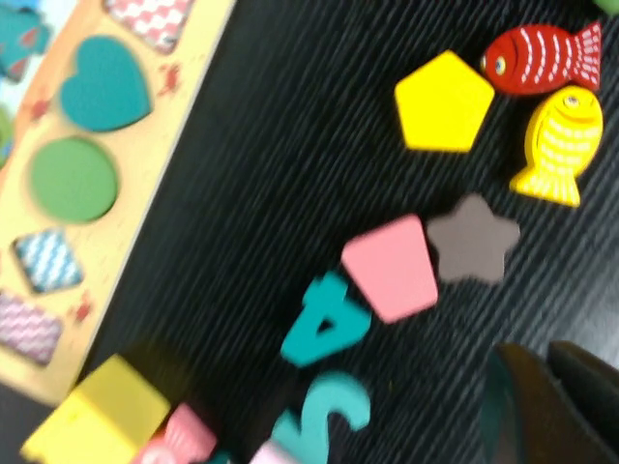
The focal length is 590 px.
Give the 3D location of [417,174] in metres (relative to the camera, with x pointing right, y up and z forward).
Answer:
(0.041, 0.024, 0.228)

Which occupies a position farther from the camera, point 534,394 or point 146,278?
point 146,278

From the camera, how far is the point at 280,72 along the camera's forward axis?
229mm

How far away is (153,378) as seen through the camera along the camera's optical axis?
25.1 centimetres

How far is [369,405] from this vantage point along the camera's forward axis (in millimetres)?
241

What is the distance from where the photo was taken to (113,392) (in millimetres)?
240

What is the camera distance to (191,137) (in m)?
0.237

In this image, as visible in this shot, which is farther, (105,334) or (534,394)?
(105,334)

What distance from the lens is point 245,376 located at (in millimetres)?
246

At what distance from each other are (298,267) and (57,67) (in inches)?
4.87

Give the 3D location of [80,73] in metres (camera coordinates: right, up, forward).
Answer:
(-0.089, 0.063, 0.230)

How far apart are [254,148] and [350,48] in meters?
0.053

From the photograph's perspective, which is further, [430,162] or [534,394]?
[430,162]

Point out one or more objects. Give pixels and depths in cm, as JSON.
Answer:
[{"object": "pink trapezoid", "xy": [391, 267], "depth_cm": 22.5}, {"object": "red fish", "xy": [540, 59], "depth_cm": 20.6}, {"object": "yellow fish", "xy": [555, 144], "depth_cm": 20.7}]

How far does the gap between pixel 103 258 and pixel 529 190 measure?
0.169 m

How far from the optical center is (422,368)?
0.237 metres

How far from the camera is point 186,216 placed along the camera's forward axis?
24.2 centimetres

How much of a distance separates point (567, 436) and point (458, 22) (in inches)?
6.95
